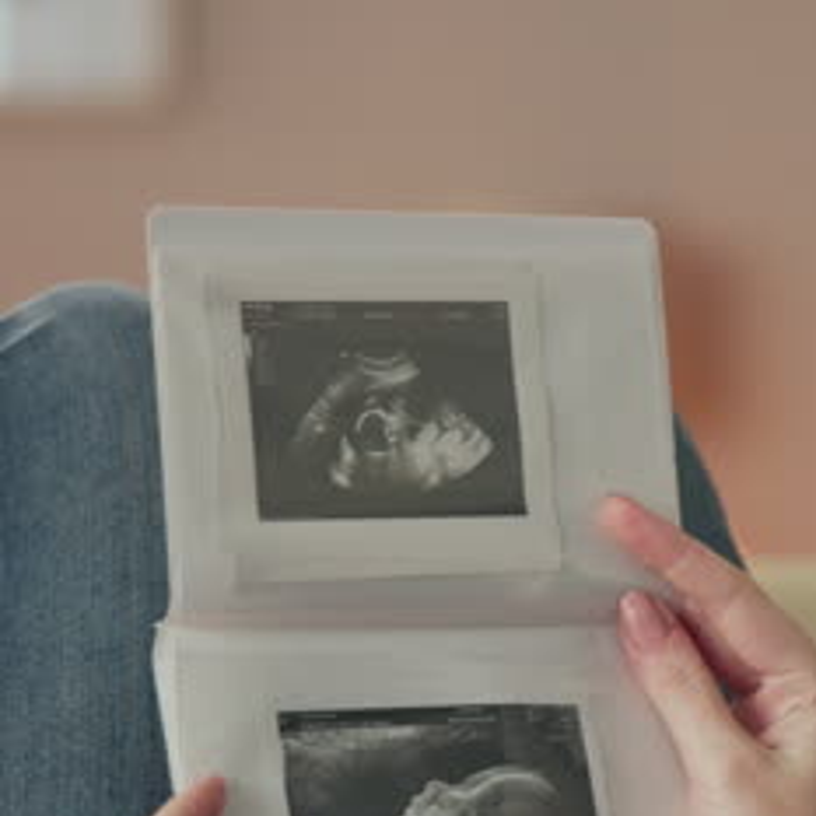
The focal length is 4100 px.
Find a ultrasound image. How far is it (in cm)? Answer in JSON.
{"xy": [383, 408], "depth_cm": 128.2}
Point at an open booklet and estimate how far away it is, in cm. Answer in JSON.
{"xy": [425, 618], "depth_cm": 127.1}
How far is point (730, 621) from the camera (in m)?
1.281
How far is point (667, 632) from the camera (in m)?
1.273
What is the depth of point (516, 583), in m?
1.272
